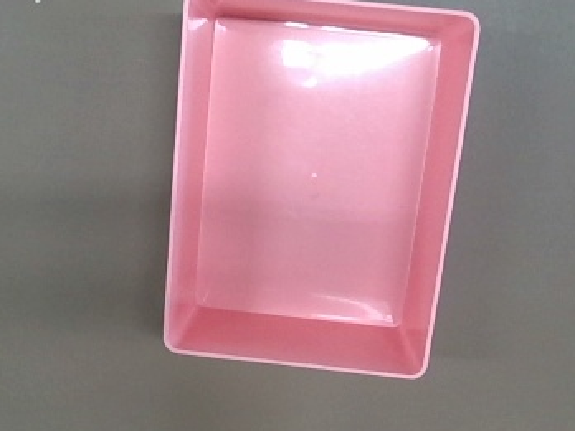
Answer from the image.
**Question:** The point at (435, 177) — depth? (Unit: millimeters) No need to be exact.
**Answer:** 597 mm

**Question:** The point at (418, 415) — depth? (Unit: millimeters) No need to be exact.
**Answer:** 694 mm

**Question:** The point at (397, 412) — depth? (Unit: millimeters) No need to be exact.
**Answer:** 695 mm

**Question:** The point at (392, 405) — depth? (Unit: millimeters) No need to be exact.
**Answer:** 694 mm

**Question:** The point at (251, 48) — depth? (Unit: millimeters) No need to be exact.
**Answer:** 626 mm

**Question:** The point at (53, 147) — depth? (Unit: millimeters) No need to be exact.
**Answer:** 654 mm

